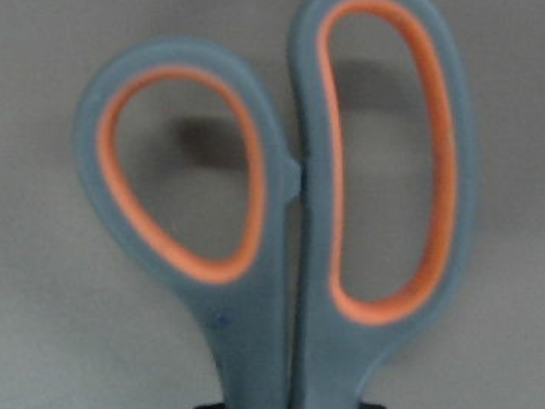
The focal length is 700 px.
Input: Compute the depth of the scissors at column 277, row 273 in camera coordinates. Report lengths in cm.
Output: 13.4 cm.
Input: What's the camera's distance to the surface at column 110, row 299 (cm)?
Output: 16.7 cm.
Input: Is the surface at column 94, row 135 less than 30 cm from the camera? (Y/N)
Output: Y.
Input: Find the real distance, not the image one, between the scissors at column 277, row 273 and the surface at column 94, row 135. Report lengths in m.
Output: 0.051 m.
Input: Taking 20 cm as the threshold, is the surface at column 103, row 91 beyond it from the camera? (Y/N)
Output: N.
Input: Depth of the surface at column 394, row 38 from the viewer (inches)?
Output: 6.5 in.
